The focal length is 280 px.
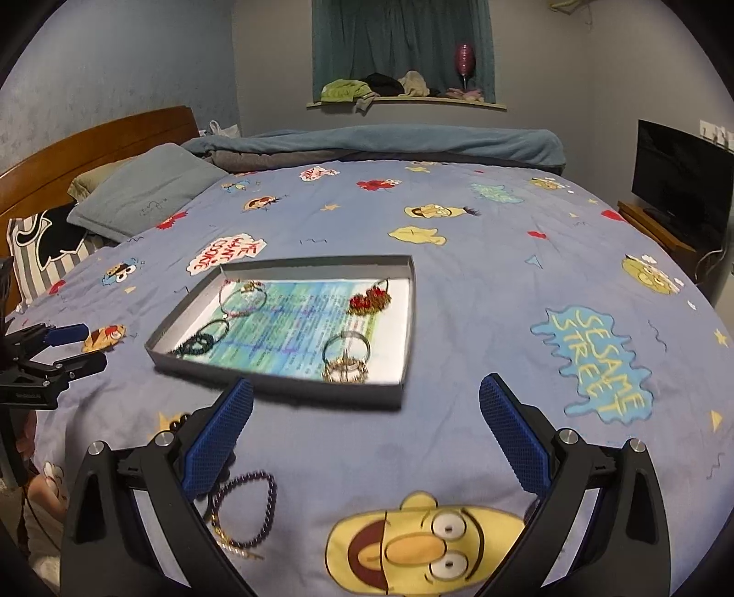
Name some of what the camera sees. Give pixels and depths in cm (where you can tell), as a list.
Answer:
- bedspread (458, 284): 34.0 cm
- grey tray (284, 380): 21.1 cm
- small bracelet (247, 509)

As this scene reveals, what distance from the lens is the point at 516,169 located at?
0.900 meters

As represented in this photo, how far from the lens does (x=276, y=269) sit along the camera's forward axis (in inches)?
15.21

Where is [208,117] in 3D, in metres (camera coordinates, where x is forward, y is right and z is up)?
(1.565, -1.170, 1.385)

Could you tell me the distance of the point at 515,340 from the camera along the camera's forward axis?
25.4 centimetres

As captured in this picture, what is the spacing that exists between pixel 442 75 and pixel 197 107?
2179 millimetres

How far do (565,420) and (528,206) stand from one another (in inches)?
21.96

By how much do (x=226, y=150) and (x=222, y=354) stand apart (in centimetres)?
128.8

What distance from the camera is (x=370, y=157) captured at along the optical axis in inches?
43.30

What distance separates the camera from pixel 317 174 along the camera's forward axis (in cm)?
94.5

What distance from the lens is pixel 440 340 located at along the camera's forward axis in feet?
0.880

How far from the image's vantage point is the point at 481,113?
1751mm

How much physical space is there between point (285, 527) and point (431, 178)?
35.06 inches

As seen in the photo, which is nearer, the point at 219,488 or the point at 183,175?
the point at 219,488

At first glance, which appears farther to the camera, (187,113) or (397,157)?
(187,113)

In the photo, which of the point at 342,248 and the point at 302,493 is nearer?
the point at 302,493

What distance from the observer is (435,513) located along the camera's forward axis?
144mm

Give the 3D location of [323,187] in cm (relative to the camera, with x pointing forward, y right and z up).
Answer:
(79.4, -11.7, 34.0)
